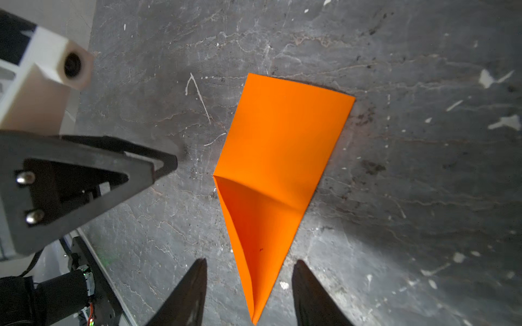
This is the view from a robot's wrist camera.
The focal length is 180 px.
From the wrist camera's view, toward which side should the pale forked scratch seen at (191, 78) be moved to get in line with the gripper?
Right.

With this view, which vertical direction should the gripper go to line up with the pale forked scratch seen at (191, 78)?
Up.

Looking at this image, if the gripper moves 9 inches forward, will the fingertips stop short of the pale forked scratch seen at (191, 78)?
No.

